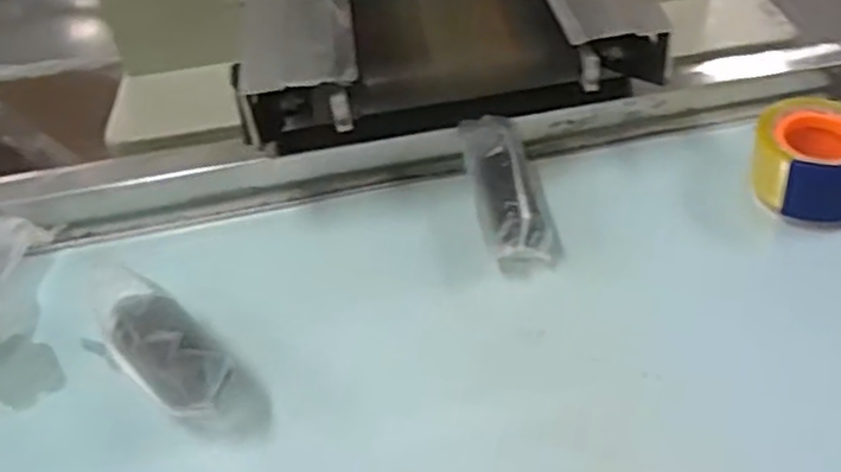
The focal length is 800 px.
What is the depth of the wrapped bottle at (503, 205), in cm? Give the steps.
Endpoints: (480, 117), (533, 269)
Actual size ≈ 13.7 cm
Size in pixels = √((533 - 480)² + (269 - 117)²) = 161 px
Depth = focal length × actual size / size in pixels = 800 × 13.7 / 161 = 68.1 cm
